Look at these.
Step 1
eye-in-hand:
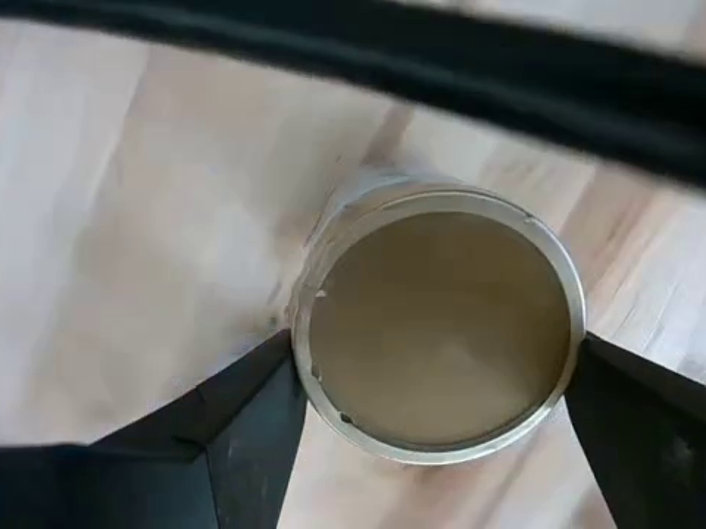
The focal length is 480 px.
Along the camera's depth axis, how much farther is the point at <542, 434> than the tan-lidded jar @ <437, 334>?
The gap is 0.128 meters.
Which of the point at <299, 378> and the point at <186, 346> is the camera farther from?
The point at <186, 346> is further away.
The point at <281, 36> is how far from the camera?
I'd say 0.182 meters.
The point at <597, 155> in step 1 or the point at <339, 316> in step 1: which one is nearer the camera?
the point at <339, 316> in step 1
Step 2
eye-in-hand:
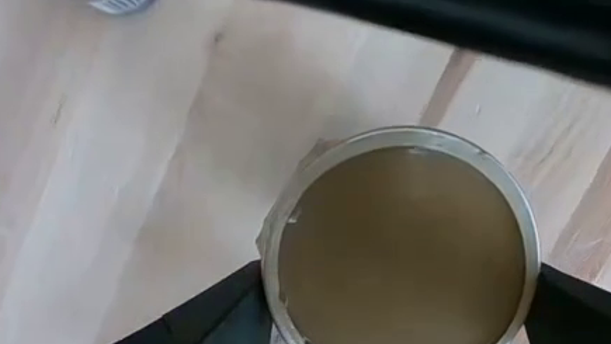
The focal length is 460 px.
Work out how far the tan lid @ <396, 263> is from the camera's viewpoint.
Looks like 0.093 meters.
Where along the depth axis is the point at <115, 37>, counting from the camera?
Somewhere near 0.199 meters.
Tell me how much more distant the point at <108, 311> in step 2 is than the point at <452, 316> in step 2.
0.123 meters farther.
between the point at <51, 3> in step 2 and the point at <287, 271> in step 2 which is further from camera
It's the point at <51, 3> in step 2.
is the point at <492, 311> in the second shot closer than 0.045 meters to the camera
no
